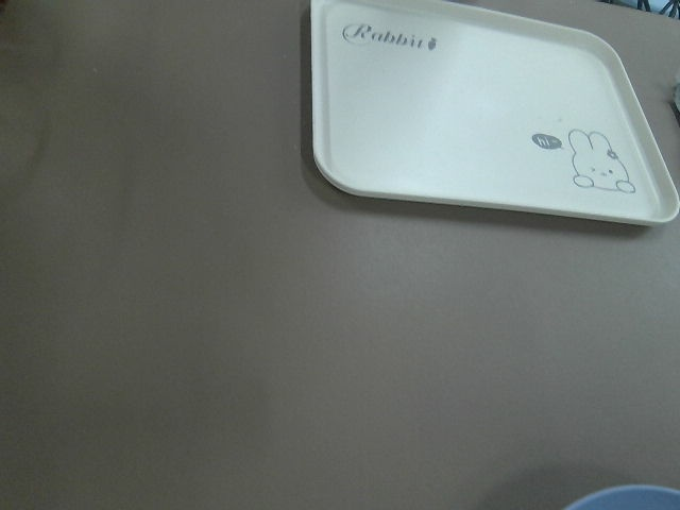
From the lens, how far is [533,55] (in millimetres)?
470

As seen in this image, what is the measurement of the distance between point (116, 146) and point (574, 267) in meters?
0.33

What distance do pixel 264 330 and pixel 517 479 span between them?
169 millimetres

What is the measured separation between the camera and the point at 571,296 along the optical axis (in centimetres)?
35.1

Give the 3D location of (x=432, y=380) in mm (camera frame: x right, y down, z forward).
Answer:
(56, 74, 298)

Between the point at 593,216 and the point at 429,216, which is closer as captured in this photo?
the point at 429,216

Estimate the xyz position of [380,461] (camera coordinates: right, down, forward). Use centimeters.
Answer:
(2.2, 11.1, 27.0)

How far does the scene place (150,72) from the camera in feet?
1.17

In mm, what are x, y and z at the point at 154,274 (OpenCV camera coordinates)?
(-109, 10, 289)

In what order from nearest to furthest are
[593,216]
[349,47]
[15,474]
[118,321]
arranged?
1. [15,474]
2. [118,321]
3. [593,216]
4. [349,47]

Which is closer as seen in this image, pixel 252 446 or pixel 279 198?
pixel 252 446

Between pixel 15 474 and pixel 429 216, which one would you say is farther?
pixel 429 216

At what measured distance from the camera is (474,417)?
29.4 cm

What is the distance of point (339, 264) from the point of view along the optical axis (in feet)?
1.05

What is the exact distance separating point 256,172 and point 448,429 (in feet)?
0.67

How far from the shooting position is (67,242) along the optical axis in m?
0.29

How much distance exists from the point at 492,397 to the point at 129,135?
11.35 inches

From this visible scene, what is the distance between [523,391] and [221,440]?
0.603 feet

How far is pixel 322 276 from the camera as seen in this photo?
0.31m

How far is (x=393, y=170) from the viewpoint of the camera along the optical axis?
36.4cm

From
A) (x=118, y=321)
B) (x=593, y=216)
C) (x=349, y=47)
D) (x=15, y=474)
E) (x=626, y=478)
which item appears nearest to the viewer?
(x=15, y=474)

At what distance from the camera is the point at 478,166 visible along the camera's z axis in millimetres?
386

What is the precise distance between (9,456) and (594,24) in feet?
2.04
